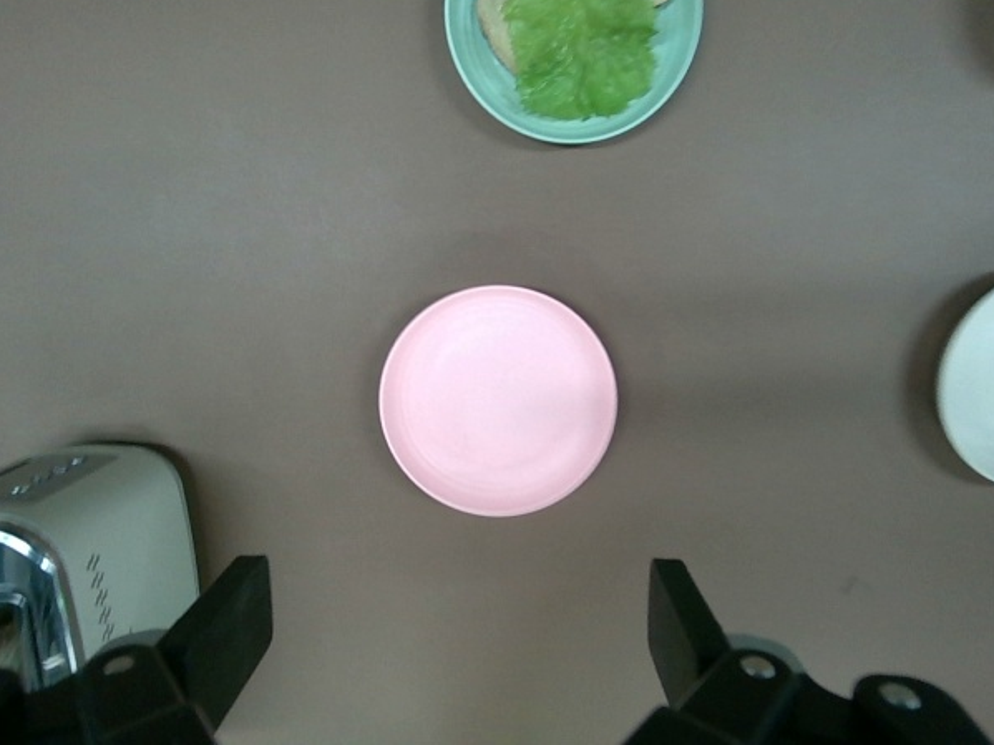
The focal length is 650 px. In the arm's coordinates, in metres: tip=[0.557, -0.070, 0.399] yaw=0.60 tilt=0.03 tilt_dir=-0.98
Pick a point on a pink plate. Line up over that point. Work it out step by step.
Pink plate: at (498, 400)
Going straight down, the gripper lands at: (488, 370)
Offset right in the image ≈ 0.009 m
Offset up in the image ≈ -0.026 m
Image right, in the arm's axes = (cos(yaw), sin(yaw)) = (cos(0.60), sin(0.60)) = (0.825, 0.565)
Image up, in the arm's axes = (-sin(yaw), cos(yaw)) = (-0.565, 0.825)
Move = offset right × image right + offset up × image up = 0.009 × (0.825, 0.565) + (-0.026) × (-0.565, 0.825) = (0.022, -0.016) m
Goal = tip + move = (0.557, -0.070) + (0.022, -0.016) = (0.579, -0.086) m
Distance to move = √(0.022² + (-0.016)²) = 0.027 m
Lined up already (within 0.02 m)? 0.027 ≥ 0.02, so no
